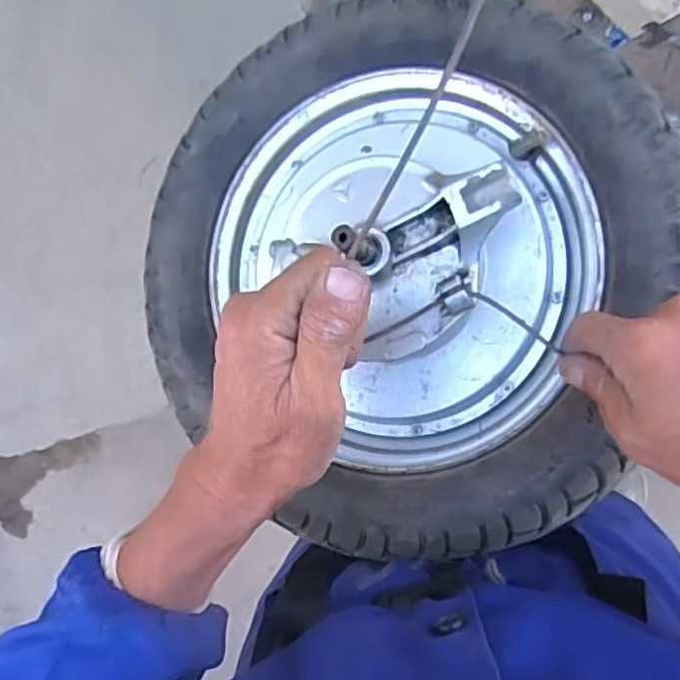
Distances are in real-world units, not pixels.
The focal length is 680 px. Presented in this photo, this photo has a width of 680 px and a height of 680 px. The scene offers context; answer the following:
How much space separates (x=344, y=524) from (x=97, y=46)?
1421mm

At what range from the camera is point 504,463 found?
42.2 centimetres

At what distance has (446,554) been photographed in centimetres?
44.5

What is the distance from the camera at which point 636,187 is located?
40.6 centimetres

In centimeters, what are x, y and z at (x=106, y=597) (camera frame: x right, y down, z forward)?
(-10.9, 12.2, 32.8)

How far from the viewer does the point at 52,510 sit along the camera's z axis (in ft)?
5.752

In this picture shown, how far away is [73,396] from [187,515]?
1516mm

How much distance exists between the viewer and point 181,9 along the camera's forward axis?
147.6 centimetres

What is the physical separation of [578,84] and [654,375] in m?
0.213

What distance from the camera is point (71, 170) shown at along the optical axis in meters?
1.615

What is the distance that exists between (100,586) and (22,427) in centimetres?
158.5

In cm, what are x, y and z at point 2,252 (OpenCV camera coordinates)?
(-78.1, -20.2, 167.4)

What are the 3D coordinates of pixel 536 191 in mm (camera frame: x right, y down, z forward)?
(131, -98, 450)

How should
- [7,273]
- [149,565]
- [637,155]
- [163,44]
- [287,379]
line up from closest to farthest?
[287,379] < [149,565] < [637,155] < [163,44] < [7,273]

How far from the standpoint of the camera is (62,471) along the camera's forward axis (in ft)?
5.744

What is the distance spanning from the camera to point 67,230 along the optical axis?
5.396 feet

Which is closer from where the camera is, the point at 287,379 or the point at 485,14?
the point at 287,379

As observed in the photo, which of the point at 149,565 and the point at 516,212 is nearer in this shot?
the point at 149,565

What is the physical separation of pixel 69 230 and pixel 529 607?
1.547 meters

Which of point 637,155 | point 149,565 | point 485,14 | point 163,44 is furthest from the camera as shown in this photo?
point 163,44

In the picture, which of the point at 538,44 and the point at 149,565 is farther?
the point at 538,44

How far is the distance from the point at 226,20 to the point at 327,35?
1.103m

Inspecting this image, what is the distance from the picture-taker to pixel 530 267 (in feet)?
1.418
